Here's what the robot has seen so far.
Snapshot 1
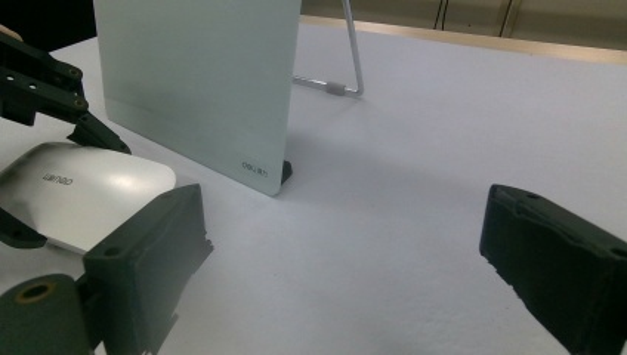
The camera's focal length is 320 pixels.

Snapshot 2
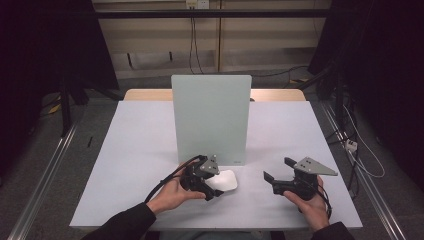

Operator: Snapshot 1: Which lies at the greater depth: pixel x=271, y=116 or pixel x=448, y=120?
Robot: pixel x=448, y=120
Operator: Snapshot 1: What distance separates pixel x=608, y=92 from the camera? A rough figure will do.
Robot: 28 centimeters
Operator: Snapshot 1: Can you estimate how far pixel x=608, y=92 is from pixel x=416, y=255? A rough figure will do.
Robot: 26 centimeters
